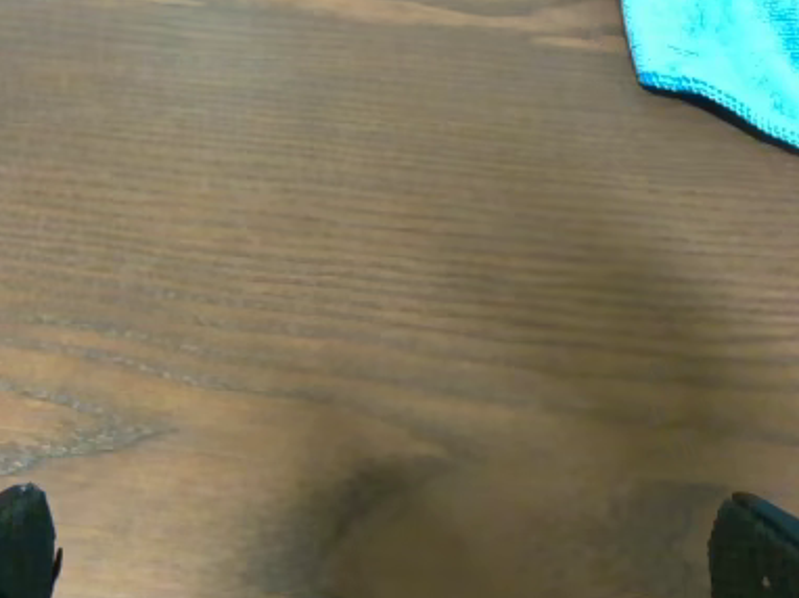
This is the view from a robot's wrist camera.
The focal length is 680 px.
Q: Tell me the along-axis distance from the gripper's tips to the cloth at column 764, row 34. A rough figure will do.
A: Estimated 22 cm.
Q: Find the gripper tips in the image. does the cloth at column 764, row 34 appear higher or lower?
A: The cloth at column 764, row 34 is higher in the image.
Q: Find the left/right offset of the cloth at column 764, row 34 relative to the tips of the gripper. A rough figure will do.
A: That's 16 cm right.
